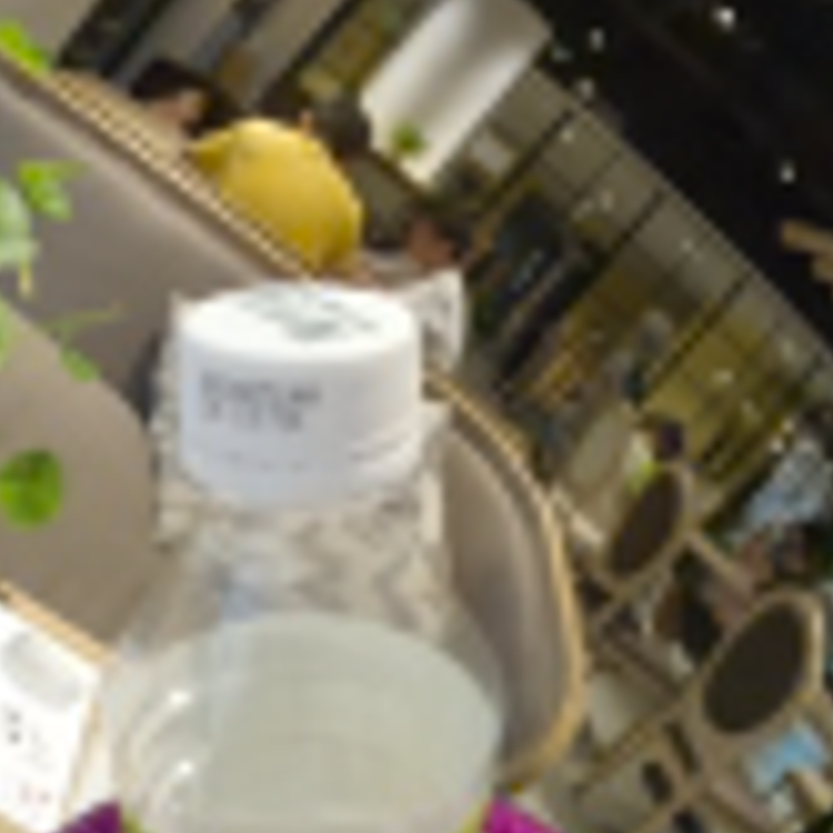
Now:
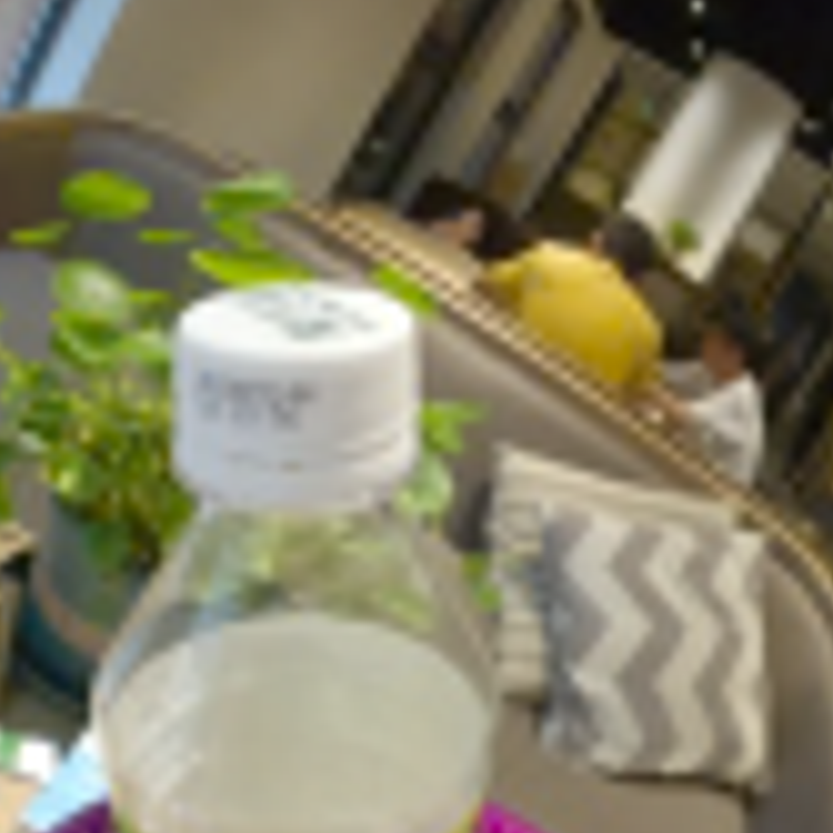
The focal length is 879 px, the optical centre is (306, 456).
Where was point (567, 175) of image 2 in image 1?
[300, 73]
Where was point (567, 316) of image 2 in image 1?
[270, 190]
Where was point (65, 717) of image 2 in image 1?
out of view
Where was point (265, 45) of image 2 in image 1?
out of view
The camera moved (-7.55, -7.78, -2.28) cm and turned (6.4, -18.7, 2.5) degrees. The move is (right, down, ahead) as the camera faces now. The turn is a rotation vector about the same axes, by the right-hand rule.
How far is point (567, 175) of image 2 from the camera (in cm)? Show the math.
In image 1: (300, 73)
Lens distortion: too large to triangulate
Depth: about 543.8 cm
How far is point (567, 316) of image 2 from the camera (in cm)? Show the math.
In image 1: (270, 190)
Lens distortion: too large to triangulate
Depth: about 208.7 cm
